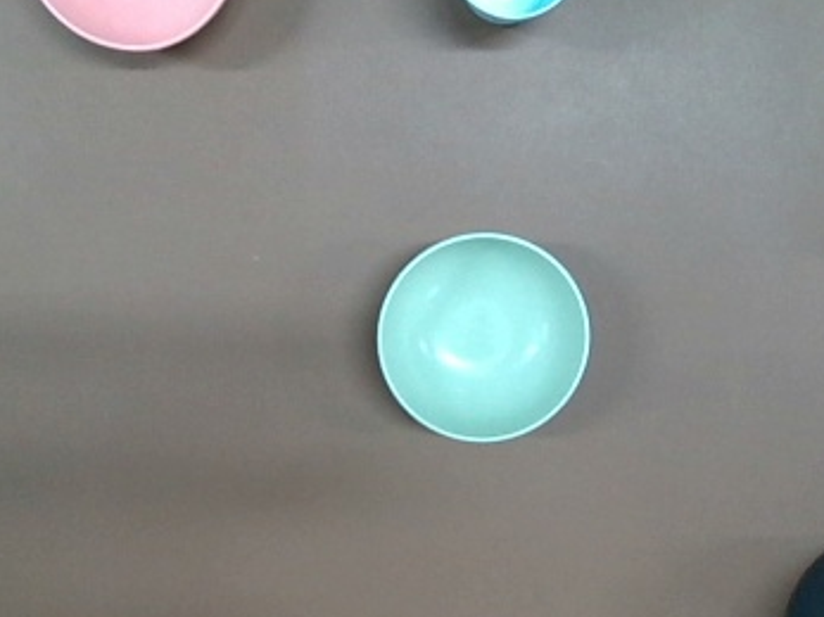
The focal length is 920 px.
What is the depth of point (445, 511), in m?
0.67
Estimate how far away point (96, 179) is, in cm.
62.4
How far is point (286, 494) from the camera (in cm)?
67.3
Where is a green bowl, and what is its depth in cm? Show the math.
Position in the image: (485, 316)
Endpoints: (378, 336), (590, 336)
Span in pixels = 590 - 378 = 212 px
Real span ≈ 14.1 cm
Distance = focal length · real span / span in pixels = 920 · 14.1 / 212 = 61.2 cm
